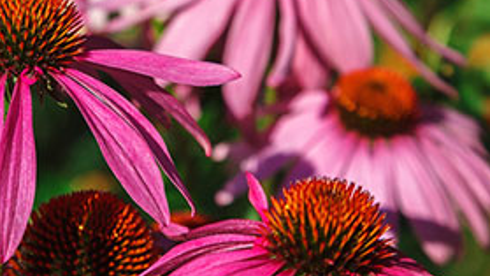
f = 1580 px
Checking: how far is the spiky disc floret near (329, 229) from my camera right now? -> ~33.4 centimetres
